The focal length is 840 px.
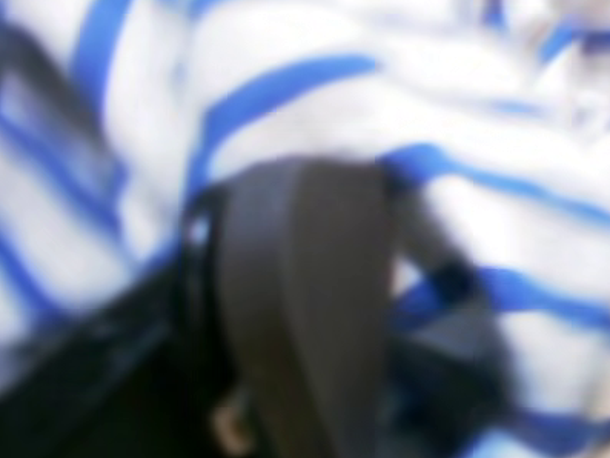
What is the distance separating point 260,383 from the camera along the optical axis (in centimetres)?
8.8

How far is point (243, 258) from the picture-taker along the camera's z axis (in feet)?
0.285

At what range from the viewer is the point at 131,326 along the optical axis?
3.58 inches

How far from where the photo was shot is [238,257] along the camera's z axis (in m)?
0.087

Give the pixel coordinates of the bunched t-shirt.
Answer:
(266,73)
